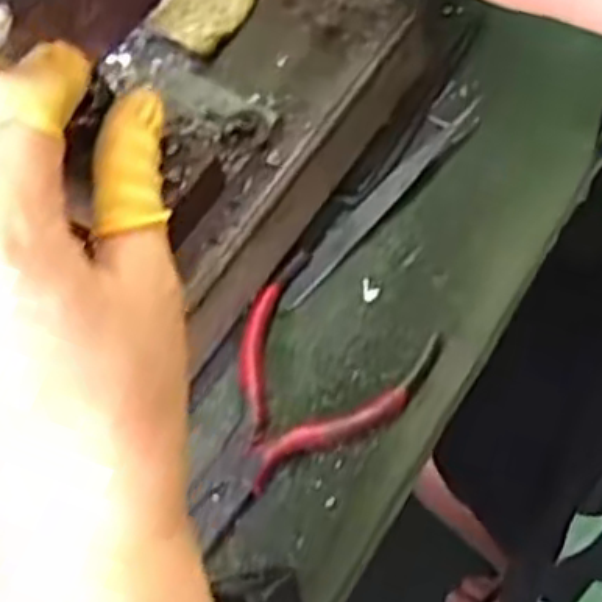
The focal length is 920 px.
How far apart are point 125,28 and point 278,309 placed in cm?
12.9

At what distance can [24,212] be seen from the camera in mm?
224

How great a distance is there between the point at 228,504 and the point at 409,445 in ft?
0.23

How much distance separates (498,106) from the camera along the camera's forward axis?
0.40m

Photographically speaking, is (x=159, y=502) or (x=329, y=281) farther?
(x=329, y=281)

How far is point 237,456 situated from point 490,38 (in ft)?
0.71

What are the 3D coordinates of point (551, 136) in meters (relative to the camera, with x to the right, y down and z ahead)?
(0.109, -0.072, 0.389)

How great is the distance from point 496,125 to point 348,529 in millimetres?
182

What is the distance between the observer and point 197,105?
345mm

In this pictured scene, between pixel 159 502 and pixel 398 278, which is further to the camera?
pixel 398 278

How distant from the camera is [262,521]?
34.4 cm

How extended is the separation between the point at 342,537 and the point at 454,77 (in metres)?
0.21

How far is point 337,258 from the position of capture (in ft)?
1.24

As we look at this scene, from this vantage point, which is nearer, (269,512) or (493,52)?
(269,512)

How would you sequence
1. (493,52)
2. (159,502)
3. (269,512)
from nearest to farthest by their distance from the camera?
(159,502)
(269,512)
(493,52)

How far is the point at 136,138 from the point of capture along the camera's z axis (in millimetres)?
263

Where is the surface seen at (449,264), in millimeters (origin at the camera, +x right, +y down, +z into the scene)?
(60, -15, 369)

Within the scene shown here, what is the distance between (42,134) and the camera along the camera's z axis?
0.23 meters

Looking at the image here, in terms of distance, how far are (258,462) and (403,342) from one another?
0.07m

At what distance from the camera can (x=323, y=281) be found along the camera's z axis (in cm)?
37.4

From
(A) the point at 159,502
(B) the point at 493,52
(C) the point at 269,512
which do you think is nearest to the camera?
(A) the point at 159,502

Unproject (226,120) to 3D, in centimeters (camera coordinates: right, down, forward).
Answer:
(-2.7, -6.7, 34.0)

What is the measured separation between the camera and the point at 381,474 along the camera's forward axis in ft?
1.13
